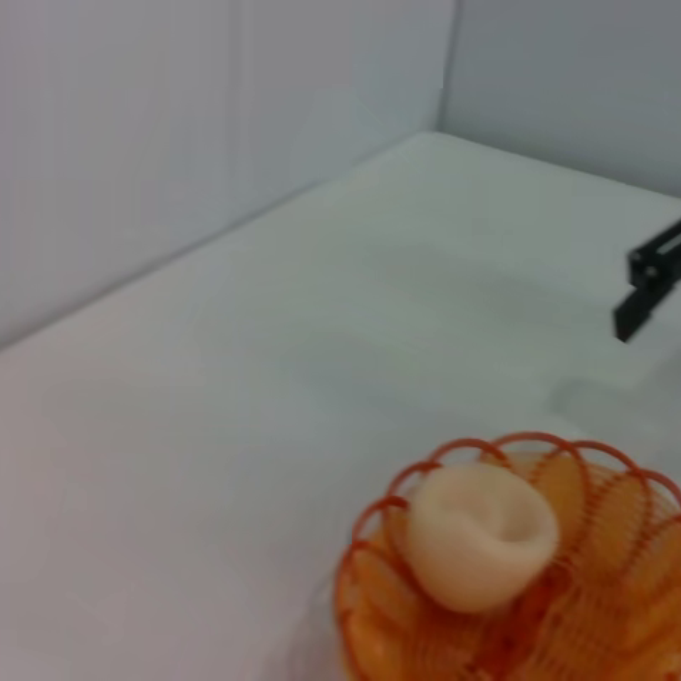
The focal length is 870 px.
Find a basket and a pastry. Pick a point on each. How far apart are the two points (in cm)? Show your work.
Basket: pixel (658, 569), depth ≈ 36.5 cm
Pastry: pixel (477, 536), depth ≈ 33.0 cm
Difference across the image ≈ 8.0 cm
Depth difference = 36.5 - 33.0 = 3.5 cm
Total distance = √(difference across the image² + depth difference²) = √(8.0² + 3.5²) = 8.7 cm
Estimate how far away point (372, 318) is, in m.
0.573
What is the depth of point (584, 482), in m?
0.401
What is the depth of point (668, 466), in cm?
48.3
